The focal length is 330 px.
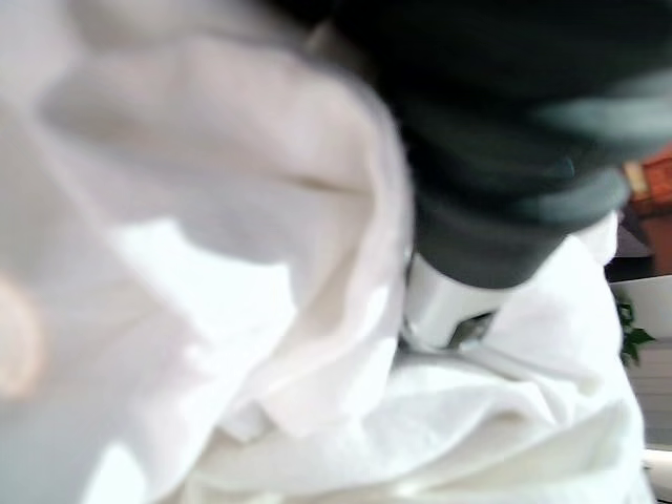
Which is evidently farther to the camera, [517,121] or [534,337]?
[534,337]

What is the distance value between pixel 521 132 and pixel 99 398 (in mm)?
122

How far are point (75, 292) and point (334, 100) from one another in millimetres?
77

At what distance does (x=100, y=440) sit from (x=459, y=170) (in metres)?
0.116

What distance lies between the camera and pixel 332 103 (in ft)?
0.235

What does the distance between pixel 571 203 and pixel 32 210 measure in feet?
0.408

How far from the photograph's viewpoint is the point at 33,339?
8.9cm

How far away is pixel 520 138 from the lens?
6.1 centimetres

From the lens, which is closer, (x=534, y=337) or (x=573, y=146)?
(x=573, y=146)

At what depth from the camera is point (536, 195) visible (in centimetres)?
6.7

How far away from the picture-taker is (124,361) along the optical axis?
0.280ft

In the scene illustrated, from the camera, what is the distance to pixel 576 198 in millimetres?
69

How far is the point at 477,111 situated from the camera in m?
0.066

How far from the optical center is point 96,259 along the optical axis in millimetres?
79

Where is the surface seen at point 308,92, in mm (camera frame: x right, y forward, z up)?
(-8, 74, 40)

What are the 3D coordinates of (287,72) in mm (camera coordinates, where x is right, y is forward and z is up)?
(-13, 77, 46)

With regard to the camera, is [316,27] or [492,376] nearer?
[316,27]

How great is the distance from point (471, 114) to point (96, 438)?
0.410 ft

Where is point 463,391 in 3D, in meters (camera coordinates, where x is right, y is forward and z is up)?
(0.032, 0.086, -0.032)

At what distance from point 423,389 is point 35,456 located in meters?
0.106

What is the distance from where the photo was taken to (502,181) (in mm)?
66
